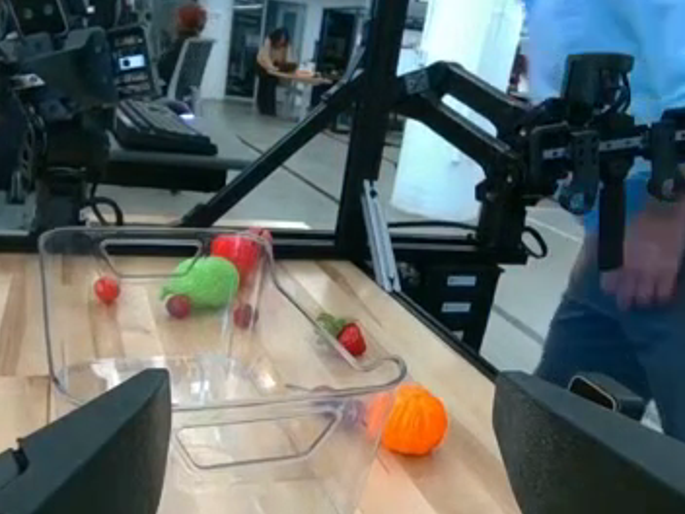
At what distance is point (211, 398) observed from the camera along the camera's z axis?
1.221ft

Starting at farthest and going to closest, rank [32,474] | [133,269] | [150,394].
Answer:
1. [133,269]
2. [150,394]
3. [32,474]

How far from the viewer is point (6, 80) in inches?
18.92

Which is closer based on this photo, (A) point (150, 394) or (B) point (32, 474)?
(B) point (32, 474)

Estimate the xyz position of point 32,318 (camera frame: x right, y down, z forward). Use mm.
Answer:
(-213, 42, 410)

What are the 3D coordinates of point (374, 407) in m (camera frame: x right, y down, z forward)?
(0.013, 0.066, 0.275)

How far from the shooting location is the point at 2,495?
5.8 centimetres

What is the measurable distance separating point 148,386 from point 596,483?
63mm

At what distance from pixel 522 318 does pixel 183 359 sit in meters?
1.939

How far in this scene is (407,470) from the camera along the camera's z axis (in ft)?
1.148

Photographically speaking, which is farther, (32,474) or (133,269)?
(133,269)

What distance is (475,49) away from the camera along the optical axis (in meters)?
2.590

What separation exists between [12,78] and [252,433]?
37.7 centimetres

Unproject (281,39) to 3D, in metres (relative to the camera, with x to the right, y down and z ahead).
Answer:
(-0.343, -1.178, 3.461)

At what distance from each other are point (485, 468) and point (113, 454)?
327 millimetres

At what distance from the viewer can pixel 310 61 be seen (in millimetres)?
3556

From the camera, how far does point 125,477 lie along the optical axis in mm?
79

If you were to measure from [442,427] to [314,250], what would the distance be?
0.298 metres

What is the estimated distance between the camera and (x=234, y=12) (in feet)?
11.164

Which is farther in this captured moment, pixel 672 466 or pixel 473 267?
pixel 473 267

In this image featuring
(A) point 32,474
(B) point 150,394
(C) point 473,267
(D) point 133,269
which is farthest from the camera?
(C) point 473,267

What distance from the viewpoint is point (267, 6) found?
134.47 inches

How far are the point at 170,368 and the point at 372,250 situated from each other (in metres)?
0.289
